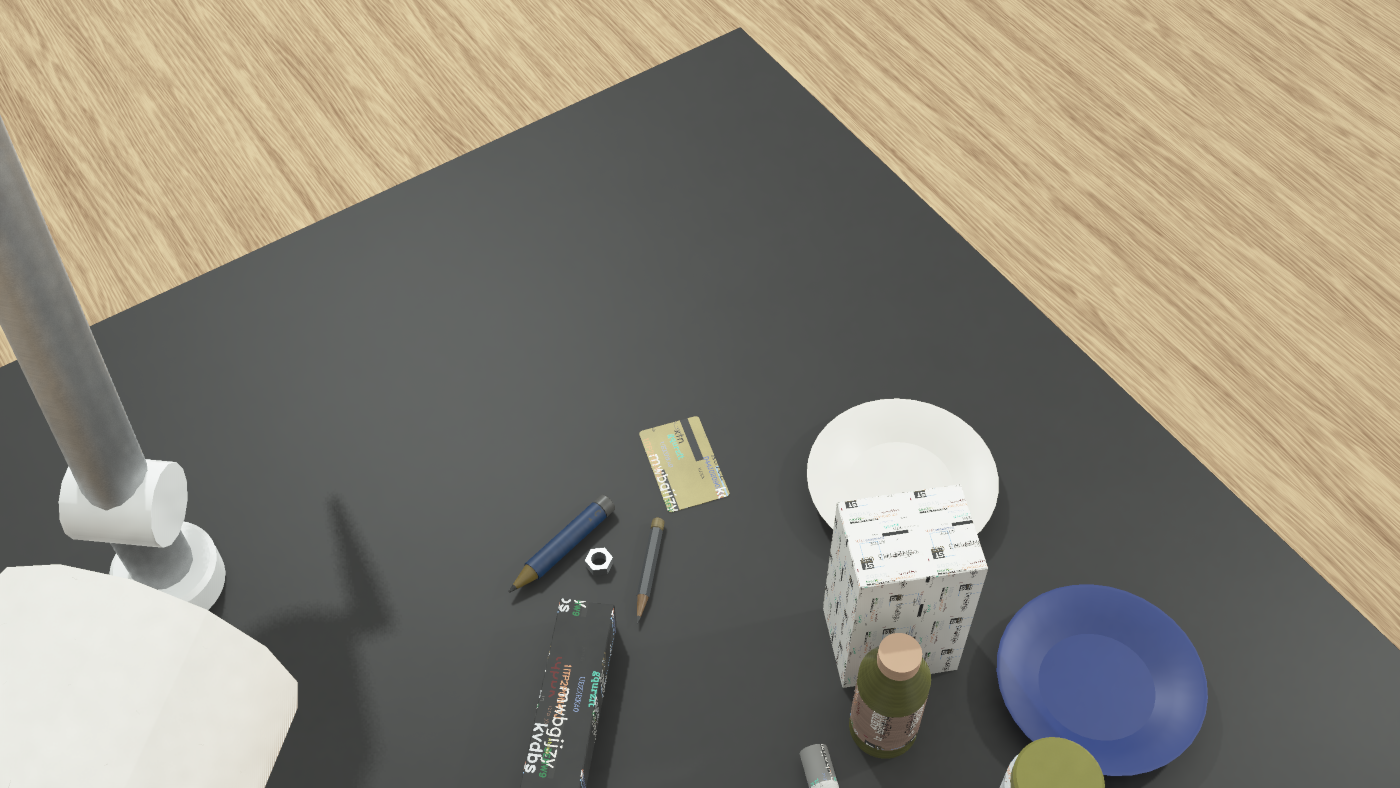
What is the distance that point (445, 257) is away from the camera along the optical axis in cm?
140.4

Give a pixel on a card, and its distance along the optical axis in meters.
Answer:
(683, 464), 1.265 meters

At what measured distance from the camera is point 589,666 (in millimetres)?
1117

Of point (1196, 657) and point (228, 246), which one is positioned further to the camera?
point (228, 246)

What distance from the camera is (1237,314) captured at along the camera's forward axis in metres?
2.461

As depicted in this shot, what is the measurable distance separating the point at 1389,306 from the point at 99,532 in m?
2.115

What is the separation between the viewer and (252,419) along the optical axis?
129.5 cm

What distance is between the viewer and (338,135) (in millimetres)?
2715

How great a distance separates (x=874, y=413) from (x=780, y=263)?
199 mm

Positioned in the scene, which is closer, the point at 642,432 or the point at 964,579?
the point at 964,579

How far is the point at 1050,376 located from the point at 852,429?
7.56 inches

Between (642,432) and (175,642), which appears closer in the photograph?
(175,642)

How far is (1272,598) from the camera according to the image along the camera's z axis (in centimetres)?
118.9

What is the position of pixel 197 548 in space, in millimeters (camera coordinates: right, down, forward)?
(-396, 122, 1179)

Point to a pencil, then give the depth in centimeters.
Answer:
(649, 565), 119.7 centimeters

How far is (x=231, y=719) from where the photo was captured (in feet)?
1.493

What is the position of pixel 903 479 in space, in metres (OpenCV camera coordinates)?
(0.170, 0.072, 1.252)

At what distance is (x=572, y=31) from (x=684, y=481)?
1815mm

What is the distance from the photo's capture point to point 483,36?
113.11 inches
